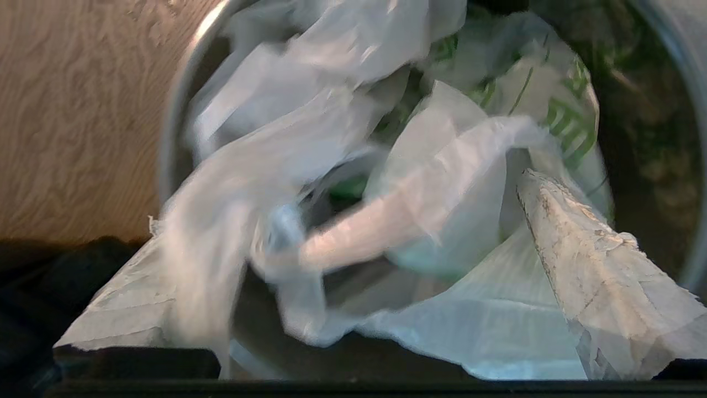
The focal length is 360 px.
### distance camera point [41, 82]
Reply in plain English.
In camera coordinates, point [41, 82] has a depth of 481mm.

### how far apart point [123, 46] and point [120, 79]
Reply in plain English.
The real-world distance between point [123, 46] and point [120, 79] is approximately 42mm.

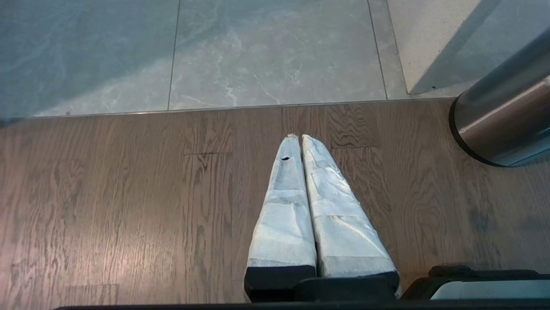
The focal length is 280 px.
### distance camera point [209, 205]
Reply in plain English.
In camera coordinates, point [209, 205] has a depth of 702mm.

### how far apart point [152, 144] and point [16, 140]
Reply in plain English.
The real-world distance between point [152, 144] and point [16, 140] is approximately 384mm.

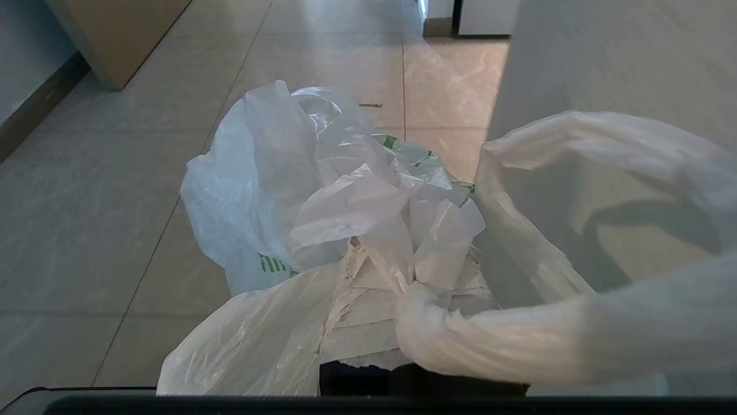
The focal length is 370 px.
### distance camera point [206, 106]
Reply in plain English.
In camera coordinates, point [206, 106] has a depth of 1272mm.

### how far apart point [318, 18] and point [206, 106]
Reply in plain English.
The real-world distance between point [318, 18] and point [206, 106] is approximately 720mm.

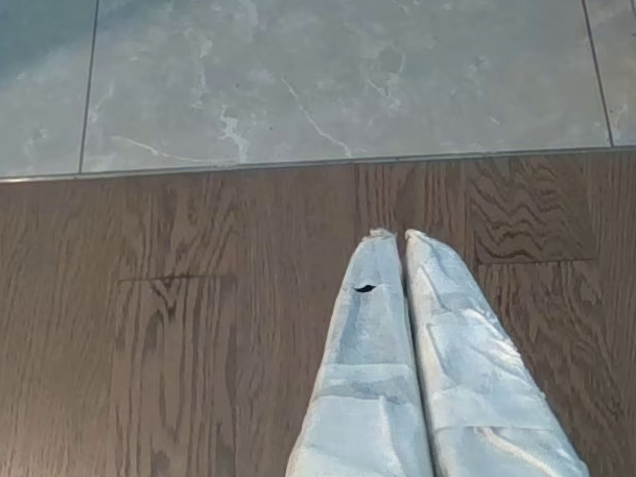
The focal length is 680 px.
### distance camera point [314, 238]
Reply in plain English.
In camera coordinates, point [314, 238] has a depth of 762mm.

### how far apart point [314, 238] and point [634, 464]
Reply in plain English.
The real-world distance between point [314, 238] and point [634, 464] is approximately 405mm.

